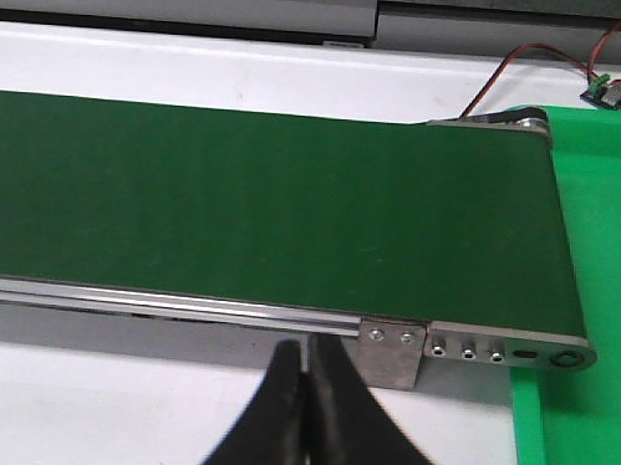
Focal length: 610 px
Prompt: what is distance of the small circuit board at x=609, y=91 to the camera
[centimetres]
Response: 50.4 cm

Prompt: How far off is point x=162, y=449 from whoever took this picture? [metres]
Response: 0.333 m

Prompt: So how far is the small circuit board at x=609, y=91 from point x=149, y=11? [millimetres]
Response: 407 mm

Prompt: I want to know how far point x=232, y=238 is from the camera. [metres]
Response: 0.335 m

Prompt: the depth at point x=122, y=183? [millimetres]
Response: 360 mm

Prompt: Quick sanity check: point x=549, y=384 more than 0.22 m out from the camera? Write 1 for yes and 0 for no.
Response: 1

